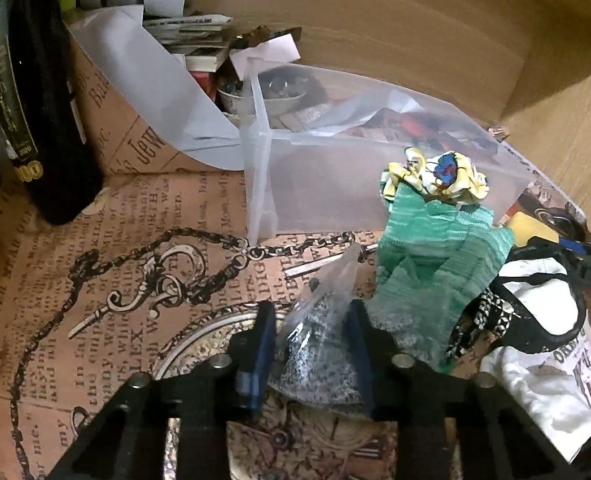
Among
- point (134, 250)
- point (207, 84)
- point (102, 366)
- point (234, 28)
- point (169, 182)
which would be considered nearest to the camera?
point (102, 366)

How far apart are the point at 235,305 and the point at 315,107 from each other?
9.23 inches

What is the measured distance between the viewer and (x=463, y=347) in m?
0.111

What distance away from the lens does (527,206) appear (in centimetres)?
28.7

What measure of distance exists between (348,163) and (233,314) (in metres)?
0.099

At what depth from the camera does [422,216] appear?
0.143 m

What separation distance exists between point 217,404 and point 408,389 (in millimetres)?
52

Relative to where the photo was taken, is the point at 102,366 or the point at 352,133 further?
the point at 352,133

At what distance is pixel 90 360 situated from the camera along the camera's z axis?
10.0 cm

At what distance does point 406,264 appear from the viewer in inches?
5.55

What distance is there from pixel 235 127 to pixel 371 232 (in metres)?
0.171

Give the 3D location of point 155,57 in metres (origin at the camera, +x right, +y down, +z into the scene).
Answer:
(-0.122, -0.154, 0.174)

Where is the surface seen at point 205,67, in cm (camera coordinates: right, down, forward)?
(-8.9, -16.5, 21.7)

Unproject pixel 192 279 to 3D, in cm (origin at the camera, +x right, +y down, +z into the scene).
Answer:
(-5.9, 2.2, 14.9)

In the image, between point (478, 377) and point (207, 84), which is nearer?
point (478, 377)

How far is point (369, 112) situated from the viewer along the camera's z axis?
29.5 cm

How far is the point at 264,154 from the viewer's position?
0.122 m

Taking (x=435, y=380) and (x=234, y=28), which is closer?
(x=435, y=380)

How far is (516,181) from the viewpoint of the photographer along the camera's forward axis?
178 millimetres

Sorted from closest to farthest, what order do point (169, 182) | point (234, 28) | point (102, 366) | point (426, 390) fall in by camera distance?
point (426, 390)
point (102, 366)
point (169, 182)
point (234, 28)

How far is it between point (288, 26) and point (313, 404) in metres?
0.388

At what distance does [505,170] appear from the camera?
167 millimetres

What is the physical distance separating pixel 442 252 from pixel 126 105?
0.728 feet
